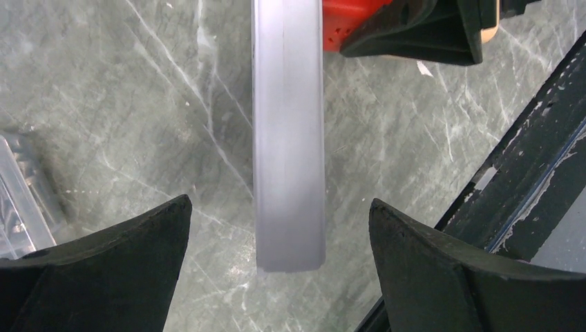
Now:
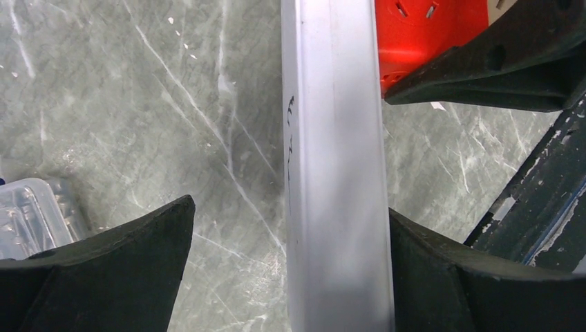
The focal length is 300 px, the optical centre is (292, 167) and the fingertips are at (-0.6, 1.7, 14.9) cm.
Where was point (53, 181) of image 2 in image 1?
[10, 137]
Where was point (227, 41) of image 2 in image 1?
out of view
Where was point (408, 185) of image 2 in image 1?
[394, 152]
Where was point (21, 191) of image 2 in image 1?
out of view
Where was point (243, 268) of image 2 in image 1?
[224, 235]
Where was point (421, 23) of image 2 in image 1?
out of view
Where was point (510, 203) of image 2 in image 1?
[491, 173]
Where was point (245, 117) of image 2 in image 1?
[227, 75]
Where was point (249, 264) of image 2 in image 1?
[231, 231]
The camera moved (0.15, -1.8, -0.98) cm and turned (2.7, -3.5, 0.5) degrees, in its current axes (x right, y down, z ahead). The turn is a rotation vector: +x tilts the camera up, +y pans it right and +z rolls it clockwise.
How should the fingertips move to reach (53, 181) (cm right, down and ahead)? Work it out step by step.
Match in image 1: (10, 137)
Lens distortion: small
Corrected for the turn = (10, 137) rotated by (-2.7, 3.5, -0.5) degrees = (43, 155)
Shift in y = 155 − 181 = -26 px
Pixels from centre = 155 − 167 = -12 px
Depth = (focal length × move down − pixels from centre × move ahead) / shift = (300 × (-1.8) − (-12) × (-0.98)) / (-26) = (-540 − 11.76) / (-26) = -551.76 / (-26) = 21.2 cm
Right of the camera ≈ -17.2 cm
Down from the camera ≈ 1.0 cm
Offset = (right, down, depth) − fingertips = (-17.2, 1.0, 21.2) − (-0.6, 1.7, 14.9) = (-16.6, -0.7, 6.3) cm
Between the fingers? no
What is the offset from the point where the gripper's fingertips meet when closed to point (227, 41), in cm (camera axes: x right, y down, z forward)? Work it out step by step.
Match in image 1: out of view, so can't triangulate
Depth by eye ≈ 22.8 cm
Right of the camera = (x − centre x) × depth / focal length = (227 − 292) × 22.8 / 300 = -4.9 cm
Down from the camera = (y − centre y) × depth / focal length = (41 − 167) × 22.8 / 300 = -9.6 cm
Offset = (right, down, depth) − fingertips = (-4.9, -9.6, 22.8) − (-0.6, 1.7, 14.9) = (-4.3, -11.3, 7.9) cm
Between the fingers? no
